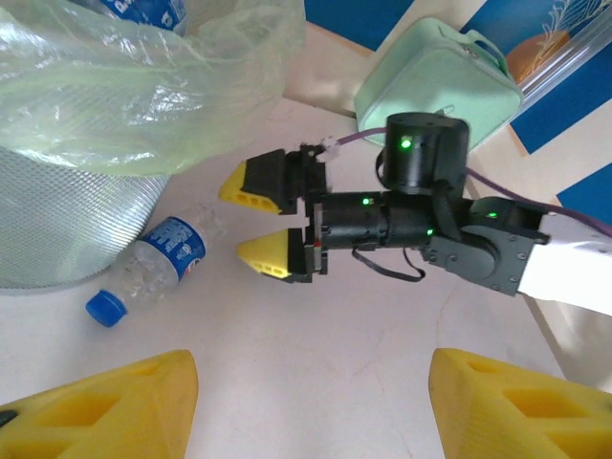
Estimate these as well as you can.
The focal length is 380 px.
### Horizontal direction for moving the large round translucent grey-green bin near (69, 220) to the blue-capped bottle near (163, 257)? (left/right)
right

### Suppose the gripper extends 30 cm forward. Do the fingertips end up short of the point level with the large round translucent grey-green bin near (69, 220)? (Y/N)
N

